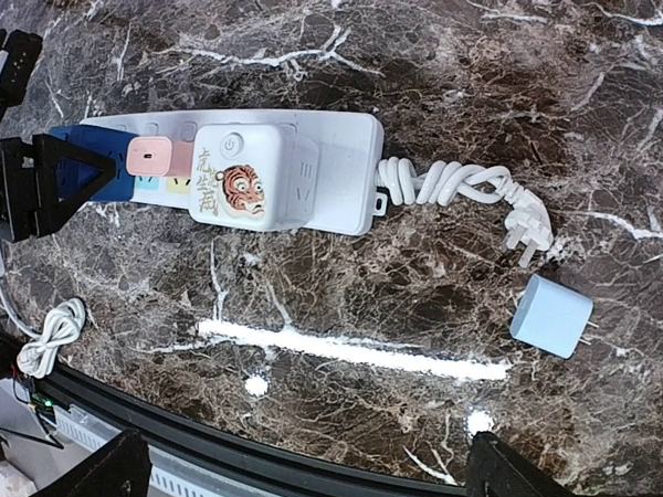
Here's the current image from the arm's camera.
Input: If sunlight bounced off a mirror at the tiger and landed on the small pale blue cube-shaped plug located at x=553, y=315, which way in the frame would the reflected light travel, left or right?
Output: right
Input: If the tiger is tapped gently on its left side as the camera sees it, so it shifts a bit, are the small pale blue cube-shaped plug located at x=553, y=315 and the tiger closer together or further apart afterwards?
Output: closer together
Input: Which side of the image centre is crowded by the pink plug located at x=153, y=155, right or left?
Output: left
